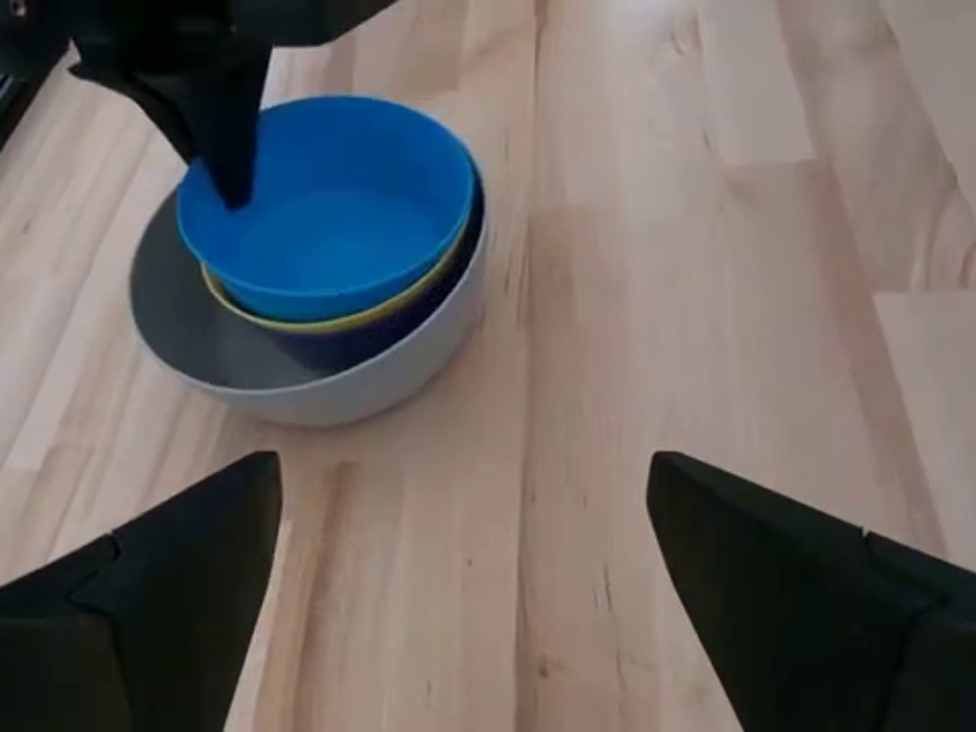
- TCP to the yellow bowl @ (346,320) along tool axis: 5.4 inches
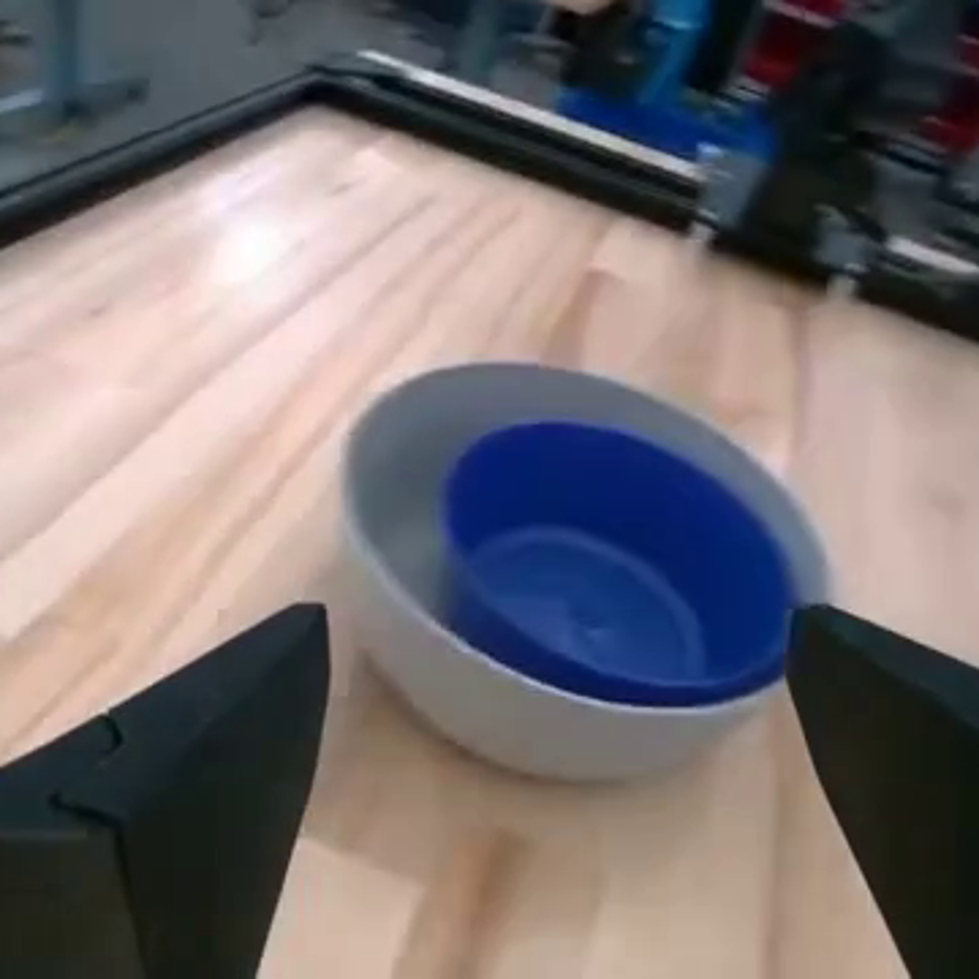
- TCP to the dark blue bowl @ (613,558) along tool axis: 8.5 inches
